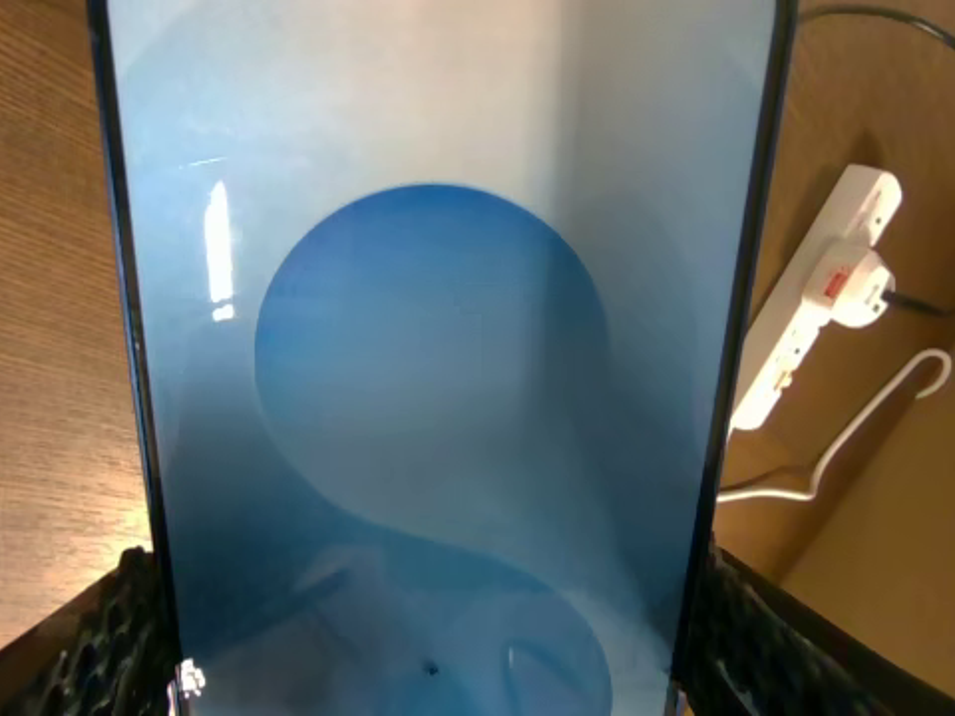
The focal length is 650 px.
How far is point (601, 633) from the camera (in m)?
0.091
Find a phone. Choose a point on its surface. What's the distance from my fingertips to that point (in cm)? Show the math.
Where the fingertips would meet: at (428, 587), depth: about 9.5 cm
Phone: at (440, 185), depth: about 7.3 cm
Forward = object depth - fingertip depth = 7.3 - 9.5 = -2.2 cm
Right of the fingertips: about 0.2 cm
Down from the fingertips: about -5.3 cm
Distance = sqrt(forward^2 + right^2 + down^2) = sqrt((-2.2)^2 + 0.2^2 + (-5.3)^2) = 5.7 cm
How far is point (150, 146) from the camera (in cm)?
7.0
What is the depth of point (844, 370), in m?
0.622
